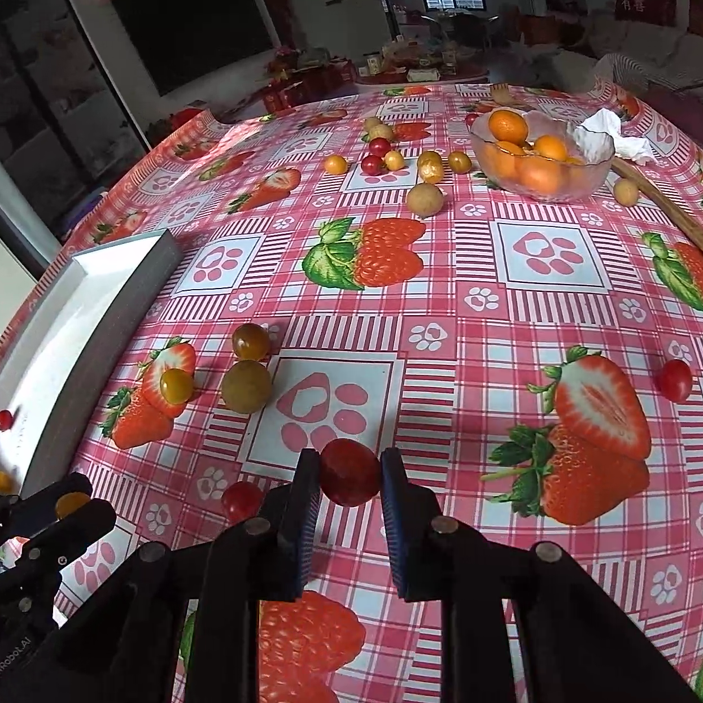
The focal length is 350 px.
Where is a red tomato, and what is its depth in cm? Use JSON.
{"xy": [351, 470], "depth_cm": 11.2}
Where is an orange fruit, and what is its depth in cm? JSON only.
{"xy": [508, 126], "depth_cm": 21.4}
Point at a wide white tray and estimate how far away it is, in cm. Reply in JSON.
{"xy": [50, 380], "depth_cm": 24.9}
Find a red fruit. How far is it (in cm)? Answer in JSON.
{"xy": [175, 355], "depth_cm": 22.0}
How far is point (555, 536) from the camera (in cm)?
11.1
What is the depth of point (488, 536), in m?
0.120
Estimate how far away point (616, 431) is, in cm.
12.3
